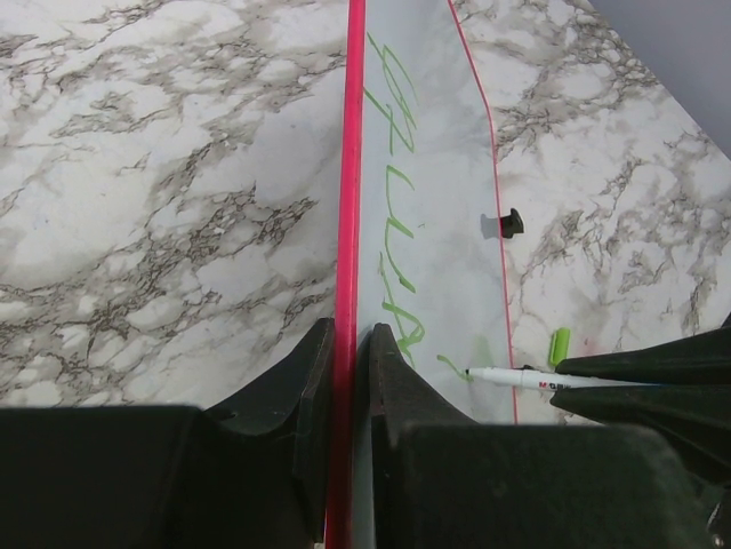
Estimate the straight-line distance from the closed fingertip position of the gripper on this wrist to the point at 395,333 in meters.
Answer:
0.024

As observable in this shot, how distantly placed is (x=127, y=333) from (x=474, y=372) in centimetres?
24.9

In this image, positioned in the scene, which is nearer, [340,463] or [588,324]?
[340,463]

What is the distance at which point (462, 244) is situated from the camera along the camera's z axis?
0.285 meters

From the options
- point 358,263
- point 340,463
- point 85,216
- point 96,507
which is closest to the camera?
point 96,507

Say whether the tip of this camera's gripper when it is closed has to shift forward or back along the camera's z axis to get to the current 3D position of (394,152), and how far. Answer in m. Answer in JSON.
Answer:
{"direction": "forward", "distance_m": 0.043}

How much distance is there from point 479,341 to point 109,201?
303 millimetres

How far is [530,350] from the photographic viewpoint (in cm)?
42.7

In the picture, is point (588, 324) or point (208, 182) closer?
point (208, 182)

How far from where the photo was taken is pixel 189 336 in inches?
13.34

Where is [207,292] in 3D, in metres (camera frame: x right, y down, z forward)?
(-0.127, 0.010, 0.353)

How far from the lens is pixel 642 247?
20.35 inches

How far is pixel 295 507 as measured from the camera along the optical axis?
73mm

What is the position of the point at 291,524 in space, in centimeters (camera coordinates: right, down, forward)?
(-1.3, 4.0, 7.3)

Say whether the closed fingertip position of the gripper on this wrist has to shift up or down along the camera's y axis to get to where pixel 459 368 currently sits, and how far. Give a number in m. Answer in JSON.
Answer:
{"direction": "down", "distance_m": 0.029}

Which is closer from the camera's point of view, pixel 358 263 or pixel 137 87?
pixel 358 263

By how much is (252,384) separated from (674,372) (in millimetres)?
187

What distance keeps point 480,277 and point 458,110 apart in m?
0.129

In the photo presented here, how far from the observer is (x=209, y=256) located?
0.363 meters

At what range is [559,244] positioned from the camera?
480mm

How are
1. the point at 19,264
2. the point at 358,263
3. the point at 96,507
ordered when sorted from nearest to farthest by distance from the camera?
the point at 96,507, the point at 358,263, the point at 19,264

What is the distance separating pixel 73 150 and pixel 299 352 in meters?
0.353

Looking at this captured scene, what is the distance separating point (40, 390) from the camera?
30.0 cm

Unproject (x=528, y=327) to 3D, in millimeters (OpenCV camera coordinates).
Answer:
(155, 46, 434)

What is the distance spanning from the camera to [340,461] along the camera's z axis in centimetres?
11.3

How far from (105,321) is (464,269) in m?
0.259

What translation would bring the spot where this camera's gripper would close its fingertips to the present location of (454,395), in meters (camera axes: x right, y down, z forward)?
(0.049, 0.038, 0.073)
